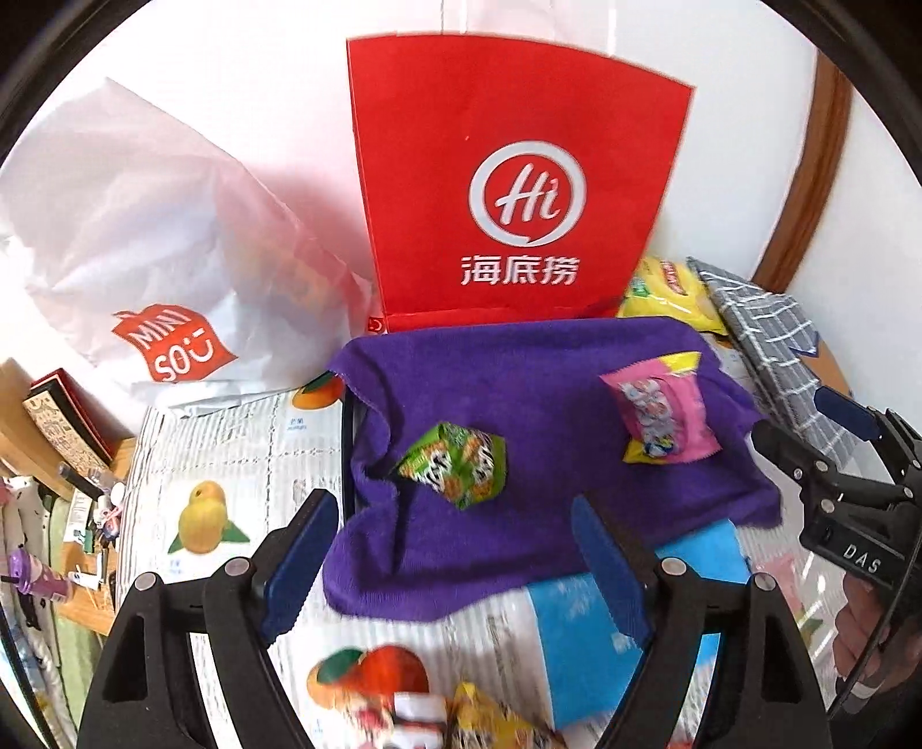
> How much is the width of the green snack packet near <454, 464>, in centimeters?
4.7 cm
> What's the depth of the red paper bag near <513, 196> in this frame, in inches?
8.4 in
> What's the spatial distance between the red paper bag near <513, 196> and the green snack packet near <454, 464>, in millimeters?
185 mm
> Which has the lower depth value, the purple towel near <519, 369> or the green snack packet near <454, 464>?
The green snack packet
